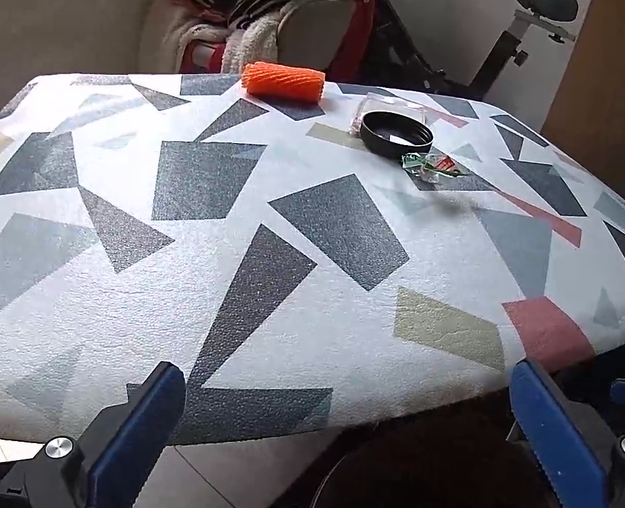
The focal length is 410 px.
Point column 492, row 219 is how far from point column 23, row 411? In m, please. Round it. Somewhere around 0.44 metres.
Point column 393, row 477 is how far from point column 362, row 382? In m, please. Round it. Somewhere around 0.25 metres.
Point column 430, row 237 is how far from point column 340, row 258? In m, please. Round it. Somewhere around 0.09 metres.
Checking: how far is point column 362, row 382 from my camera right now? In m, please. Round it. I'd estimate 0.23 metres.
